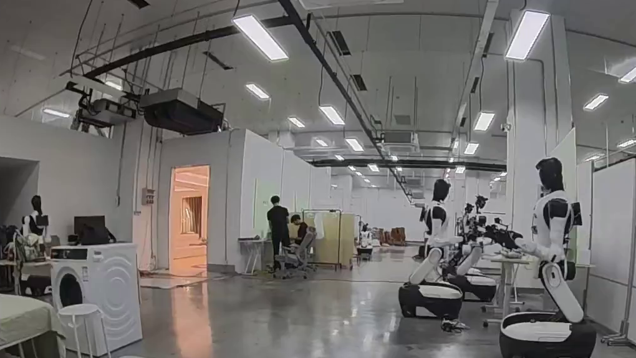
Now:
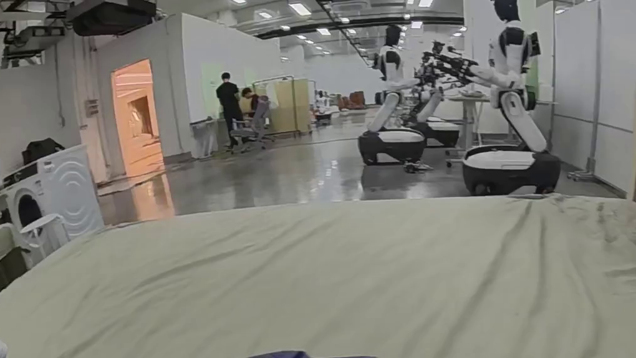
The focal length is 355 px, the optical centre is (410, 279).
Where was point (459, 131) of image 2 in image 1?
[496, 287]
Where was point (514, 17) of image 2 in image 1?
[558, 186]
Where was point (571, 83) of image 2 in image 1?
[607, 244]
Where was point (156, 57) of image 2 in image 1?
[216, 165]
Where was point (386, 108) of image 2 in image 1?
[429, 262]
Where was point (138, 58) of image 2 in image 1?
[199, 162]
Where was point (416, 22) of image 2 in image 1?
[460, 167]
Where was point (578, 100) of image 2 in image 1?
[613, 261]
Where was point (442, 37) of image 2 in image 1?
[483, 184]
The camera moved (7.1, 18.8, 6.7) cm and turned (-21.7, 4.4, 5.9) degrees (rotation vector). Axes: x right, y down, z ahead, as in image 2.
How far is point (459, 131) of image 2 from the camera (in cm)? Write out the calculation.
Same point in image 1: (496, 287)
Lens distortion: too large to triangulate
Depth ≈ 478.1 cm
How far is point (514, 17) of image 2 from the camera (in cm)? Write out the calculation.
Same point in image 1: (558, 186)
Lens distortion: too large to triangulate
Depth ≈ 198.2 cm
